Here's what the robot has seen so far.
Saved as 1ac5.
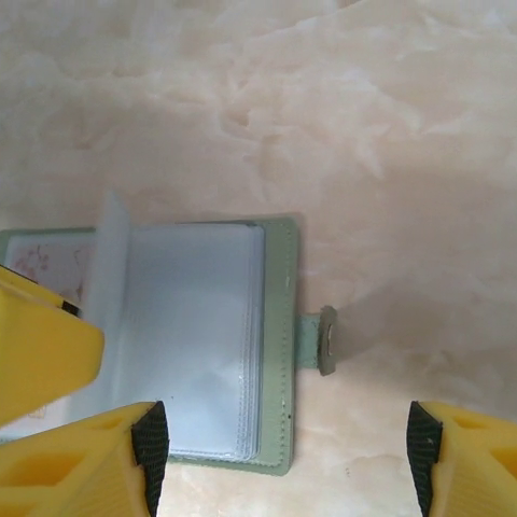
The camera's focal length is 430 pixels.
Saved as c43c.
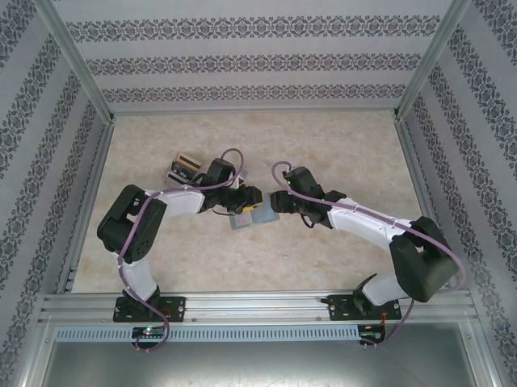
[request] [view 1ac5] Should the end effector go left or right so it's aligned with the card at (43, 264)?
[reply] left
